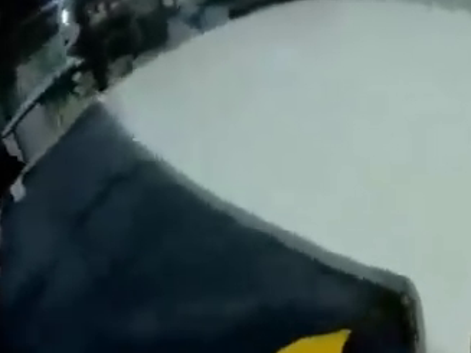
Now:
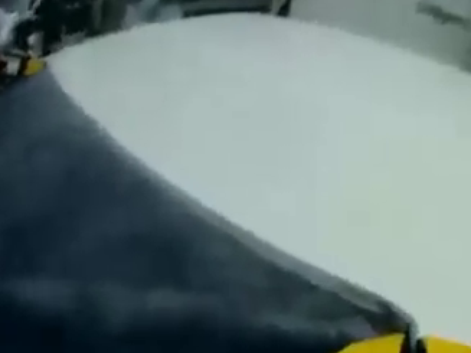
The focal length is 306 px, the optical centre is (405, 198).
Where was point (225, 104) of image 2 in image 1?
[314, 102]
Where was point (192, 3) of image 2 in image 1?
[234, 1]
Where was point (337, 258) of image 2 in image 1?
[441, 223]
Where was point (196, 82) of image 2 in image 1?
[278, 85]
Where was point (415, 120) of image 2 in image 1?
out of view
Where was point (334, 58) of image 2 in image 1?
[399, 34]
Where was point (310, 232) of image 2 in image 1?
[417, 205]
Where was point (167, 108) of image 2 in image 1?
[261, 115]
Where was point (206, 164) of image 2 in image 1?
[316, 161]
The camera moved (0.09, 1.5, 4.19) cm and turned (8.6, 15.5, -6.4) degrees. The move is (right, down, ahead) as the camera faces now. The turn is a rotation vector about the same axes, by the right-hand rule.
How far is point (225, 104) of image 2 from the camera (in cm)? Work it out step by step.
Same point in image 1: (314, 102)
Lens distortion: too large to triangulate
Estimated depth ≈ 24.3 cm
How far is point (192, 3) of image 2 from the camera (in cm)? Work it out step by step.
Same point in image 1: (234, 1)
Lens distortion: too large to triangulate
Estimated depth ≈ 141.7 cm
